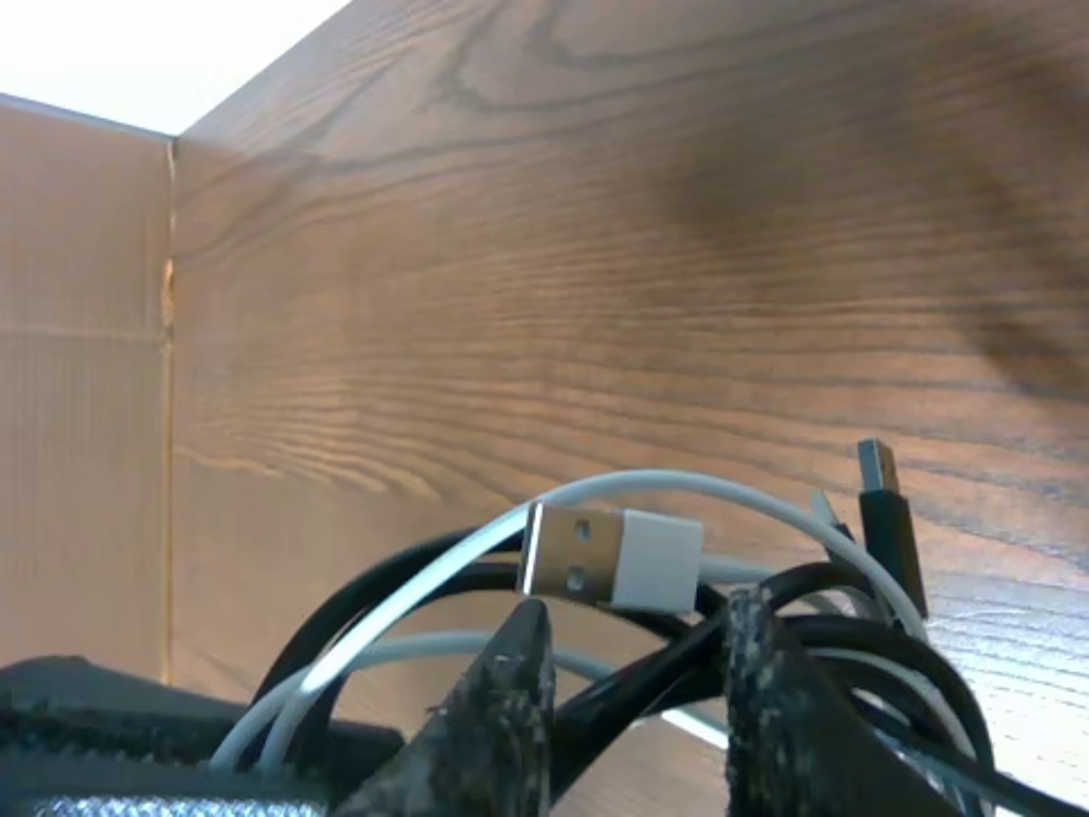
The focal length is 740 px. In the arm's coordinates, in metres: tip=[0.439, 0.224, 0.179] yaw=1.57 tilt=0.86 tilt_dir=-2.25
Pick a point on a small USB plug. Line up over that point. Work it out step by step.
Small USB plug: pixel (606, 557)
Where the gripper would land: (701, 650)
Error right in the picture ≈ -0.011 m
Error up in the picture ≈ 0.014 m
Picture right, in the arm's axes = (cos(yaw), sin(yaw)) = (cos(1.57), sin(1.57)) = (0.001, 1.000)
Picture up, in the arm's axes = (-sin(yaw), cos(yaw)) = (-1.000, 0.001)
Move = error right × picture right + error up × picture up = -0.011 × (0.001, 1.000) + 0.014 × (-1.000, 0.001) = (-0.014, -0.011) m
New position = tip + move = (0.439, 0.224) + (-0.014, -0.011) = (0.425, 0.213) m
Distance to move = √((-0.014)² + (-0.011)²) = 0.018 m
Lined up before the move (within 0.02 m)? 0.018 < 0.02, so yes
